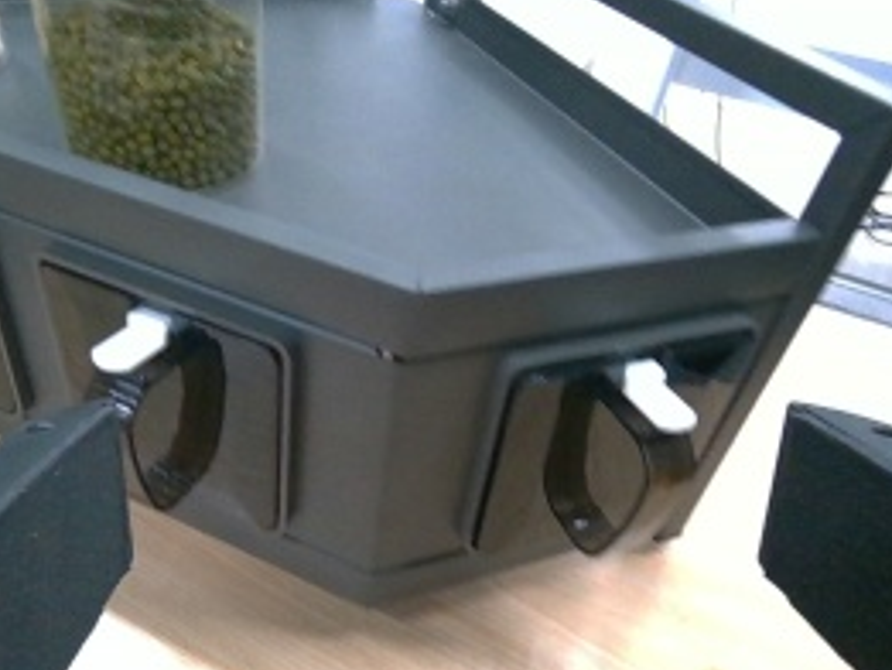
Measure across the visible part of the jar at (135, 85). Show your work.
Real span ≈ 5.7 cm
Edge pixels: (56, 85), (258, 85)
Span in the image = 258 - 56 = 202 px
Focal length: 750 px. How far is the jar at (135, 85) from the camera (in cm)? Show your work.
Distance = focal length · real span / span in the image = 750 · 5.7 / 202 = 21.2 cm
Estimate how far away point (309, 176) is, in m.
0.25
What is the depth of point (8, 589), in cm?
7.0
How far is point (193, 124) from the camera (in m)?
0.21
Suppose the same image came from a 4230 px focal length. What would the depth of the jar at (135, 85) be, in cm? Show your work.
Distance = focal length · real span / span in the image = 4230 · 5.7 / 202 = 119.4 cm
